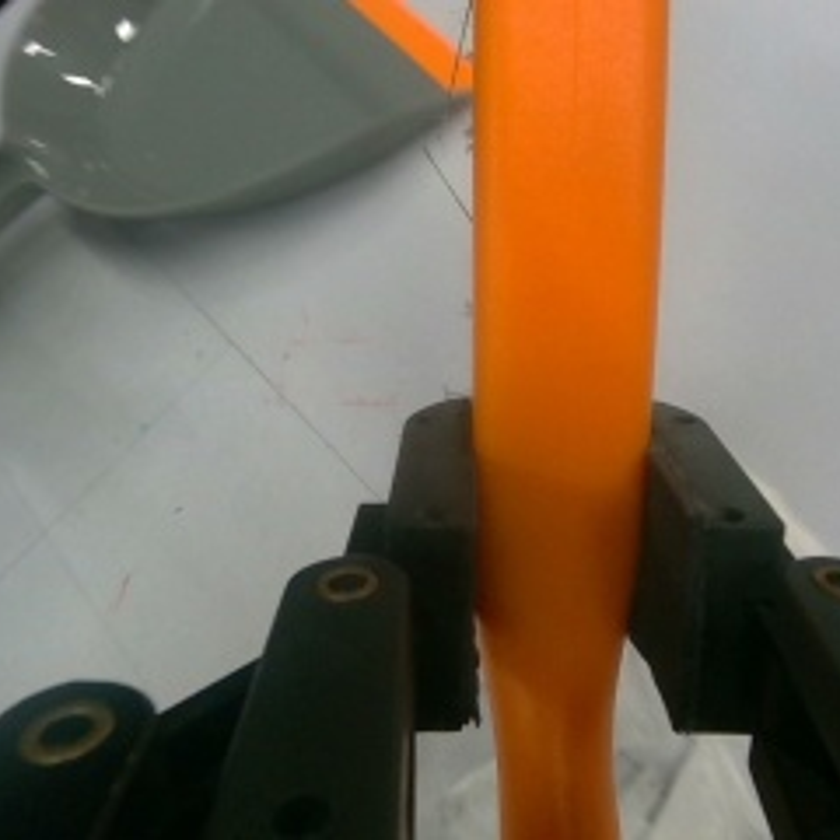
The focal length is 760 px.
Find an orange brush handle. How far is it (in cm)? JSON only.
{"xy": [568, 180], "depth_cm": 8.4}
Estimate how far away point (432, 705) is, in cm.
7.9
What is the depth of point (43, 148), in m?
0.285
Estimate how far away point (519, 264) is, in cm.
8.5
